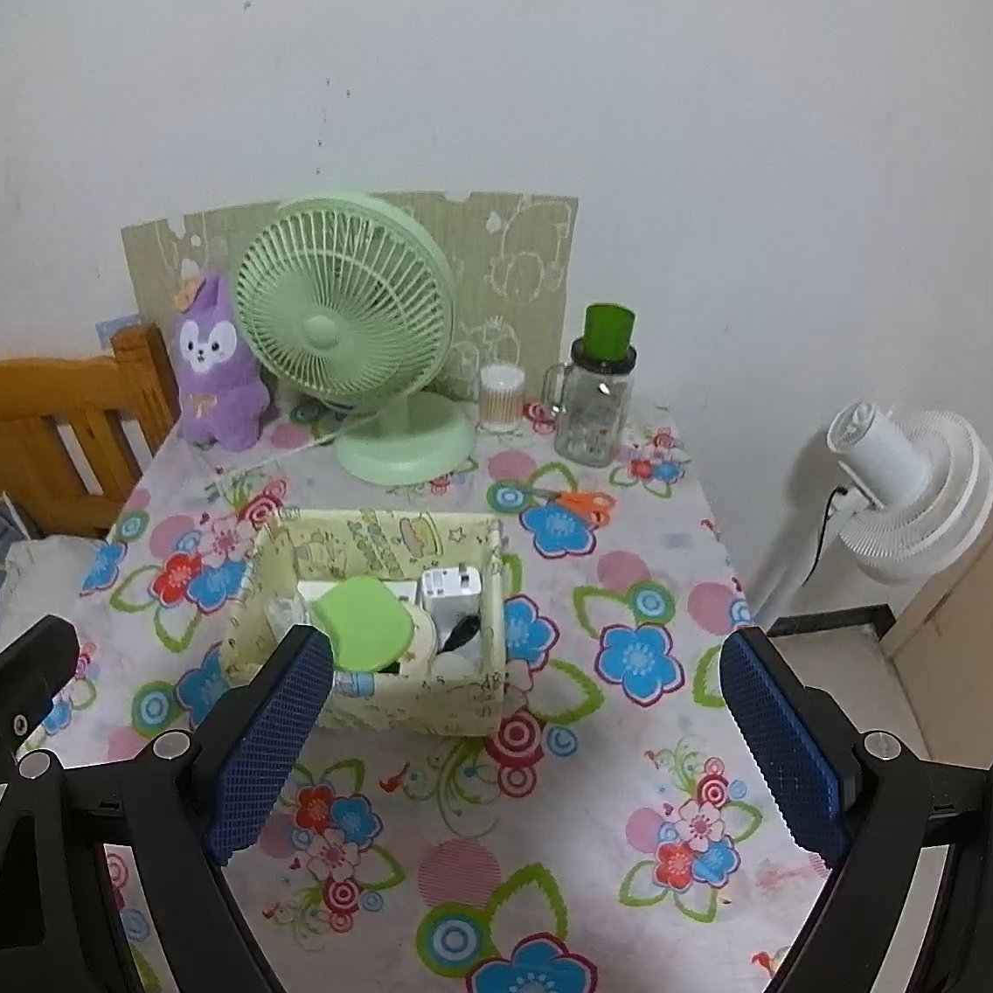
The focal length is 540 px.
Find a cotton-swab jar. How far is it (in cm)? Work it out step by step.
Pixel: (501, 400)
Endpoints: (498, 426), (503, 362)
Size in pixels = sqrt((503 - 498)**2 + (426 - 362)**2) = 64 px
Actual size ~ 8.0 cm
Depth = focal length * actual size / size in pixels = 540 * 8.0 / 64 = 67.5 cm
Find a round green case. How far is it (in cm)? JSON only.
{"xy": [364, 623], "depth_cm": 40.5}
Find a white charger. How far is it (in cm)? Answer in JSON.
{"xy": [453, 588], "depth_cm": 42.3}
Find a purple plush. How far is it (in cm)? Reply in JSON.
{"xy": [215, 370], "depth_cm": 56.4}
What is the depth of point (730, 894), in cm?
29.3
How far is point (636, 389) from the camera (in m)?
0.751
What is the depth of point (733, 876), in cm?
30.4
